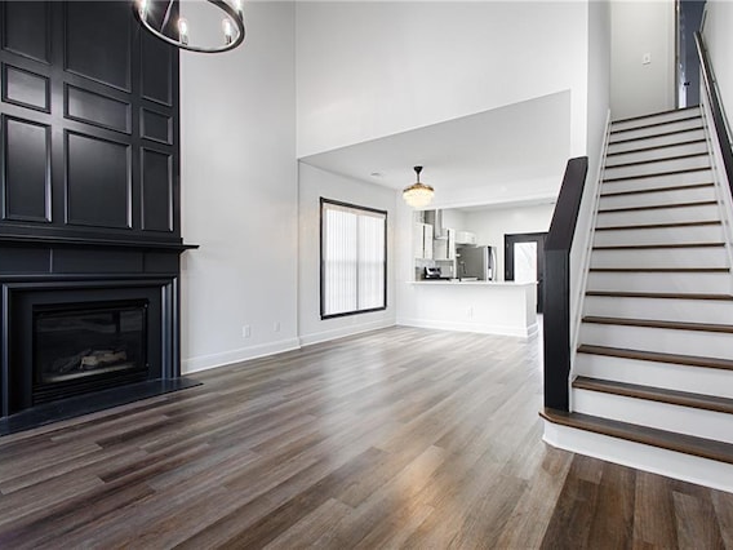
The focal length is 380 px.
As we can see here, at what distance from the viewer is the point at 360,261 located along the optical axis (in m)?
6.81

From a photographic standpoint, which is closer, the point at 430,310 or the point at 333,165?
the point at 333,165

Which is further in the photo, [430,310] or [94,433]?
[430,310]

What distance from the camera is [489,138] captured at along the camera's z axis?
4.55 m

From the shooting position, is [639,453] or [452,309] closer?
[639,453]

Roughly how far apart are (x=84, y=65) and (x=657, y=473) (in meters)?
5.14

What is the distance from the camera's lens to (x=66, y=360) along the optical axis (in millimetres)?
3222

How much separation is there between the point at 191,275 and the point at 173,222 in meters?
0.60

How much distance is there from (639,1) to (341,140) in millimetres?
6404

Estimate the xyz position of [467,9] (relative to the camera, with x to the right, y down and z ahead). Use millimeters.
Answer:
(1042, -2743, 3958)

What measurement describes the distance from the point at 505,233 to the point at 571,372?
26.1 feet

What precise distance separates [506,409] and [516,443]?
61 cm

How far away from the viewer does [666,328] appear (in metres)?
2.60

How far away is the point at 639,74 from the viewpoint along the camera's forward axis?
6920 millimetres

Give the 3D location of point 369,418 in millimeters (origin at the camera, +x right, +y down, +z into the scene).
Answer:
(20, 1089, 2866)

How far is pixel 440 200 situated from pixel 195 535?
21.5 ft

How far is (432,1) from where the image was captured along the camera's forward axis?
4.16 meters

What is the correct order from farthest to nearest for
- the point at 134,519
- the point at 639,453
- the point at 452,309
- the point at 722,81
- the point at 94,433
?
the point at 452,309 → the point at 722,81 → the point at 94,433 → the point at 639,453 → the point at 134,519

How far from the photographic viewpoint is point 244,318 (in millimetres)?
4663

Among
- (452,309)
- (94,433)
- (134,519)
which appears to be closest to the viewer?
(134,519)

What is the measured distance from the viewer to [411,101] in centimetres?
429

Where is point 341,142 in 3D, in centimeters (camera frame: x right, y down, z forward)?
(-33, -171, 487)

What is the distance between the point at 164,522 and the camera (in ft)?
5.49
